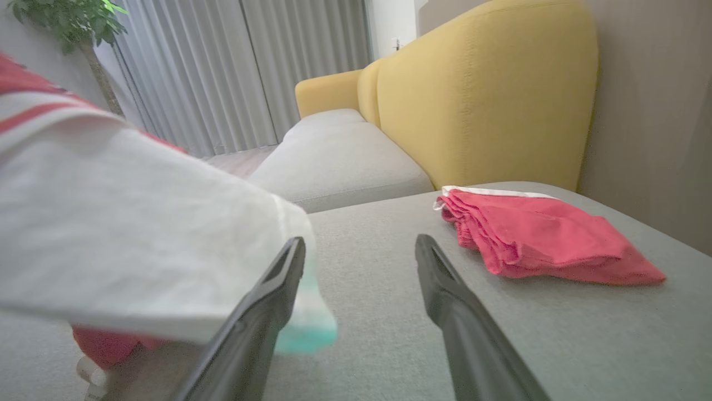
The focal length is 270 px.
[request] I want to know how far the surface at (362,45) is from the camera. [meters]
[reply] 3.361 meters
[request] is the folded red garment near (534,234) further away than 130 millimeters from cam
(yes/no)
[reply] yes
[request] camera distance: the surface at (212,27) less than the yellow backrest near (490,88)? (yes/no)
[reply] no
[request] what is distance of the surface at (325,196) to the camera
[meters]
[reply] 0.675 meters
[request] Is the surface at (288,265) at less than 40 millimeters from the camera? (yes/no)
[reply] no
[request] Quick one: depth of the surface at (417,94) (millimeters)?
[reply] 797 millimeters
